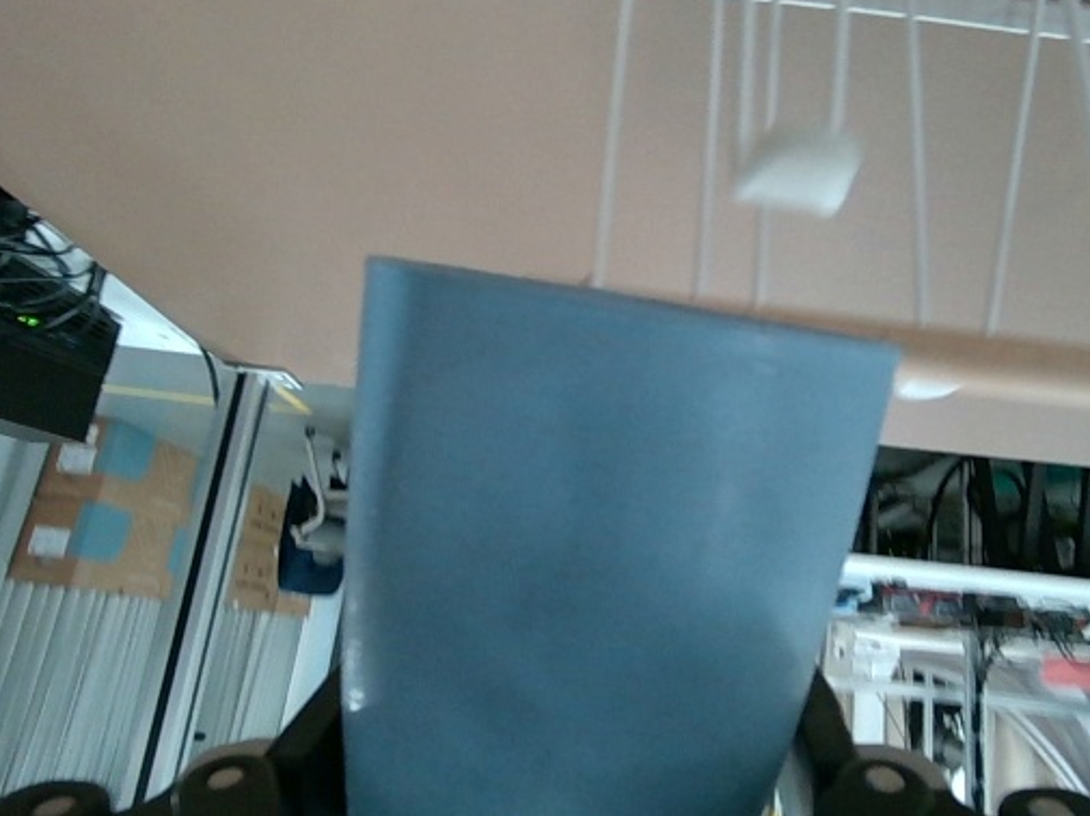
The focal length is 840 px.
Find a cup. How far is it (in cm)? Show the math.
Location: (592, 588)
Edge pixels: (345, 580), (823, 639)
Size in pixels = √((823 − 345)² + (639 − 580)²) = 482 px
Physical size ≈ 6.2 cm
Depth = focal length × physical size / size in pixels = 840 × 6.2 / 482 = 10.8 cm
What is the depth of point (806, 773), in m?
0.124
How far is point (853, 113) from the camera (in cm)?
37.6
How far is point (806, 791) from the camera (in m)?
0.124
